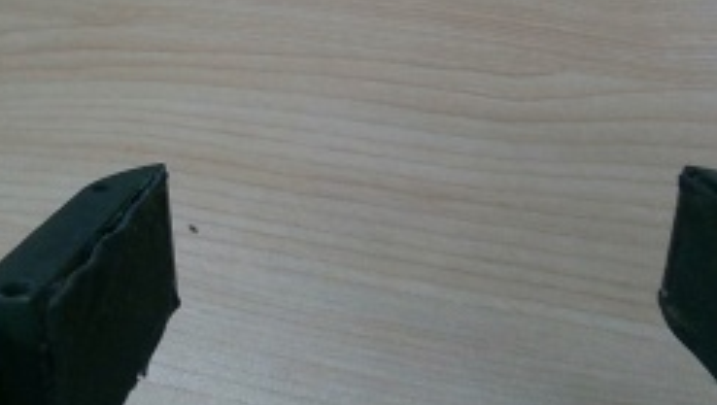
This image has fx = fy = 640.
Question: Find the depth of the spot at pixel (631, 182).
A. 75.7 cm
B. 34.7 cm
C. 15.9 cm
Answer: C

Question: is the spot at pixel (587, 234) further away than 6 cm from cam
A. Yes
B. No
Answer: A

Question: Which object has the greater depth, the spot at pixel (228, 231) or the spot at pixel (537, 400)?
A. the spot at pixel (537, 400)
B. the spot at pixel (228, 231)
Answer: B

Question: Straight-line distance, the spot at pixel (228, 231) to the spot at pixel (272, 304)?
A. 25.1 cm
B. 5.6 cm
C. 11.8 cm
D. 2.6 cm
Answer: D

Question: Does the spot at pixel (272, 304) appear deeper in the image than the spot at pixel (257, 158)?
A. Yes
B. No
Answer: B

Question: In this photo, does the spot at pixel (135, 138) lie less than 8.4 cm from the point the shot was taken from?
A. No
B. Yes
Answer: A

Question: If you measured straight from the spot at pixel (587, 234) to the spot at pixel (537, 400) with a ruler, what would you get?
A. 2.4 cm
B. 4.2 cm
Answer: B

